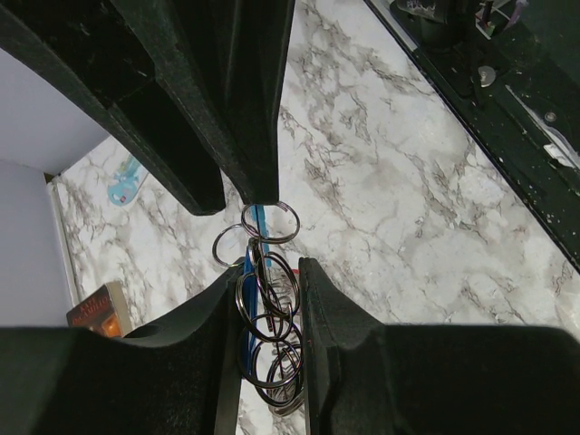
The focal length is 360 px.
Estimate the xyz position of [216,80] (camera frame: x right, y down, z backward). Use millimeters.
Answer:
(-22, -40, -100)

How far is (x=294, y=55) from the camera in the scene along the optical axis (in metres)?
0.599

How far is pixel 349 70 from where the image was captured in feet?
1.819

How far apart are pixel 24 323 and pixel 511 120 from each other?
2.644 ft

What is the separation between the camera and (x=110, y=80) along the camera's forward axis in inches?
4.24

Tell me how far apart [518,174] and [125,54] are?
468mm

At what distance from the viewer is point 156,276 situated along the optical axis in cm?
61.3

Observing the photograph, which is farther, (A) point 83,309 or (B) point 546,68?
(A) point 83,309

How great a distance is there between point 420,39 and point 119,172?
58.3 centimetres

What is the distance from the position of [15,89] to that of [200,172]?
2.282 feet

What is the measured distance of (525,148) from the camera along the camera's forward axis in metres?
0.442

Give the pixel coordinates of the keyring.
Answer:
(267, 314)

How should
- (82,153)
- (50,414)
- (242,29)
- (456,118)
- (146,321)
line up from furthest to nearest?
(82,153), (146,321), (456,118), (242,29), (50,414)

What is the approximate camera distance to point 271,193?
0.393ft

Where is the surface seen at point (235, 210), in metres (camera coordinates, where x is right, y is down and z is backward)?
(-0.095, -0.019, -0.579)

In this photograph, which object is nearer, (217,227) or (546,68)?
(546,68)

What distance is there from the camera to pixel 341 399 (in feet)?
0.186

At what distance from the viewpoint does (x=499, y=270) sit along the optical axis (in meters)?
0.425
